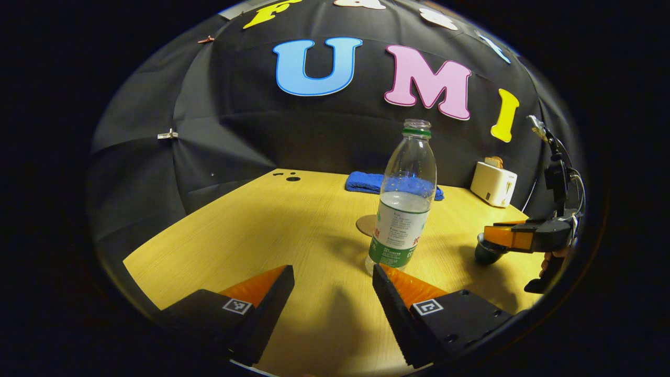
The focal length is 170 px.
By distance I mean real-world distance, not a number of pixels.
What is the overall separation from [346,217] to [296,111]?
1.504ft

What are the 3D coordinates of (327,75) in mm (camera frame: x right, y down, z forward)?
(-25, -447, 443)

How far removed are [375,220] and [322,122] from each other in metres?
0.42

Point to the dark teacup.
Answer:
[486,252]

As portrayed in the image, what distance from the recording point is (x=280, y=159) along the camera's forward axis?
2.175 feet

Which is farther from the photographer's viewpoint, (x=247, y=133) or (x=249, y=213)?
(x=247, y=133)

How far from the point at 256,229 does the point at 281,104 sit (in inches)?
19.69

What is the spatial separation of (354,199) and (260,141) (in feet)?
1.54

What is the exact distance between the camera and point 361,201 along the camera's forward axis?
46.5 cm

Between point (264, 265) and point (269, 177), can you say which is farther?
point (269, 177)

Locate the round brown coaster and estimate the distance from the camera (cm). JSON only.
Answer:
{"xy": [366, 225], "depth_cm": 35.0}

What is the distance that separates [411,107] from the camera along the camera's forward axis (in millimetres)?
478

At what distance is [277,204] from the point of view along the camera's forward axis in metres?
0.41

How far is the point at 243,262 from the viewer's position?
0.722 feet

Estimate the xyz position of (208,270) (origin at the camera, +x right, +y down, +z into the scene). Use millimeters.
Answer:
(-203, 145, 179)

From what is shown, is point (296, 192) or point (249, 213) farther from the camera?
point (296, 192)

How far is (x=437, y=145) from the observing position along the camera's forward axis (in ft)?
1.77

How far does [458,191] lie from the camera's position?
1.911 ft

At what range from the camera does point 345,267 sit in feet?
0.78

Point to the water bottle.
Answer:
(403, 201)
